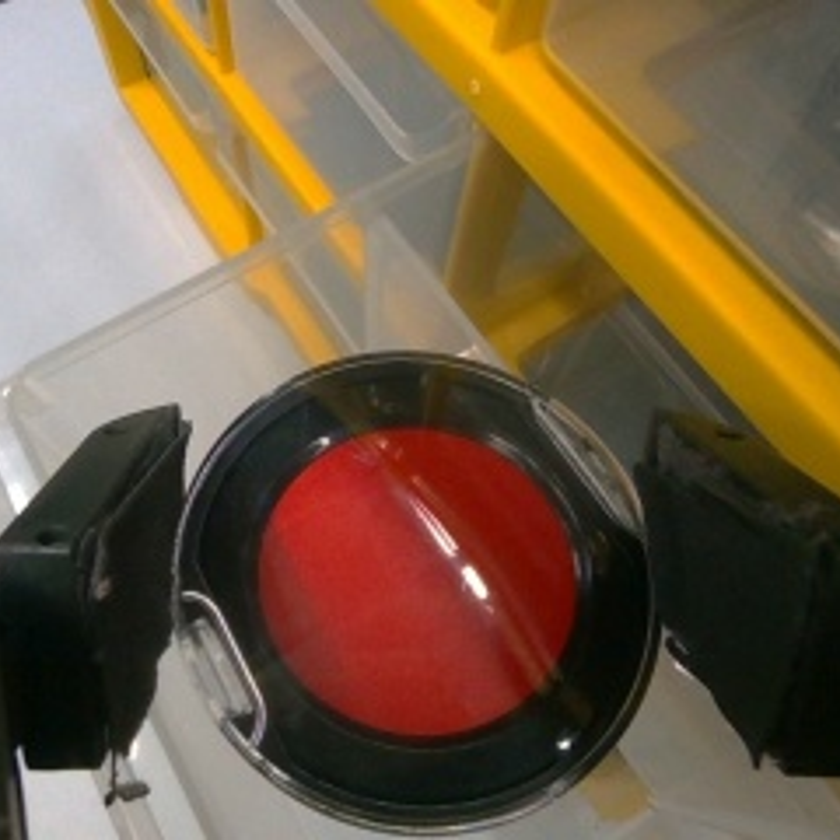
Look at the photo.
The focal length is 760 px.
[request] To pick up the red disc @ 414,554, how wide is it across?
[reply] Just about 0.033 metres.
